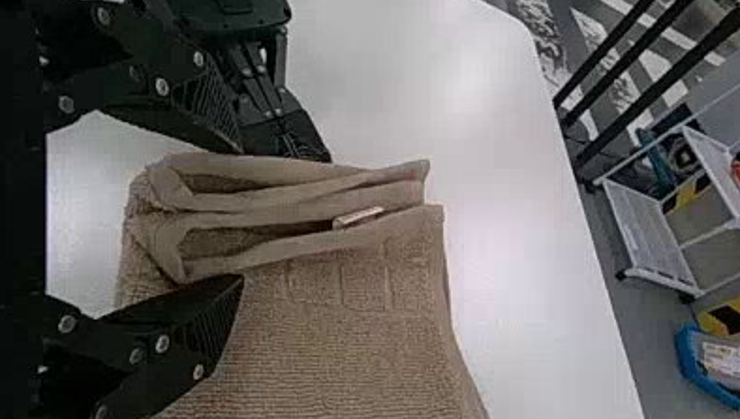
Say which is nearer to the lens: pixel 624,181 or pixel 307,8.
pixel 307,8
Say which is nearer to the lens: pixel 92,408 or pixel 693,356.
pixel 92,408
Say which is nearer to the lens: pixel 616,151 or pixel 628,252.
pixel 628,252
